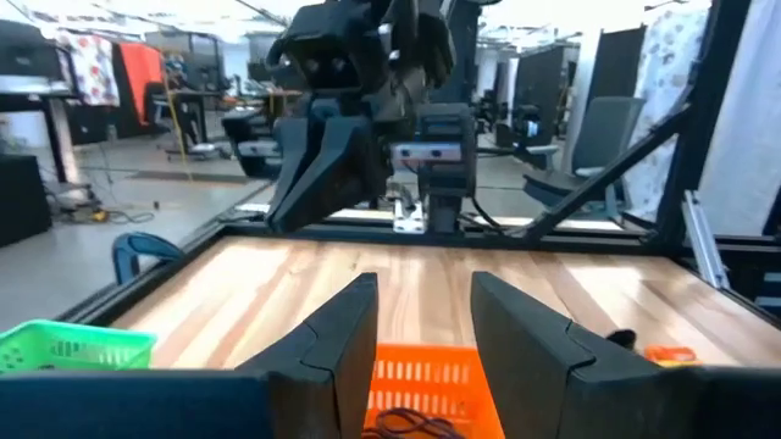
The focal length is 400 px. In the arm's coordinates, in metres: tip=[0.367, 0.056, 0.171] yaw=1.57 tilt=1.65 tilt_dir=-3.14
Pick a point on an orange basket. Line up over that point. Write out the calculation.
Orange basket: pixel (427, 377)
Spot straight below the gripper: below the image
Gap right in the image ≈ 0.017 m
Gap up in the image ≈ 0.154 m
Image right, in the arm's axes = (cos(yaw), sin(yaw)) = (cos(1.57), sin(1.57)) = (0.001, 1.000)
Image up, in the arm's axes = (-sin(yaw), cos(yaw)) = (-1.000, 0.001)
Move = gap right * image right + gap up * image up = 0.017 * (0.001, 1.000) + 0.154 * (-1.000, 0.001) = (-0.154, 0.017) m
New position = tip + move = (0.367, 0.056) + (-0.154, 0.017) = (0.213, 0.073) m
Length of the move = sqrt((-0.154)^2 + 0.017^2) = 0.155 m
Already lined up (within 0.02 m)? 0.155 >= 0.02, so no
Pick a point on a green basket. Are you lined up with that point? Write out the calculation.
Green basket: pixel (44, 345)
Spot straight below the gripper: below the image
Gap right in the image ≈ -0.278 m
Gap up in the image ≈ 0.162 m
Image right, in the arm's axes = (cos(yaw), sin(yaw)) = (cos(1.57), sin(1.57)) = (0.001, 1.000)
Image up, in the arm's axes = (-sin(yaw), cos(yaw)) = (-1.000, 0.001)
Move = gap right * image right + gap up * image up = -0.278 * (0.001, 1.000) + 0.162 * (-1.000, 0.001) = (-0.162, -0.278) m
New position = tip + move = (0.367, 0.056) + (-0.162, -0.278) = (0.205, -0.222) m
Length of the move = sqrt((-0.162)^2 + (-0.278)^2) = 0.322 m
Lined up (within 0.02 m)? 0.322 >= 0.02, so no
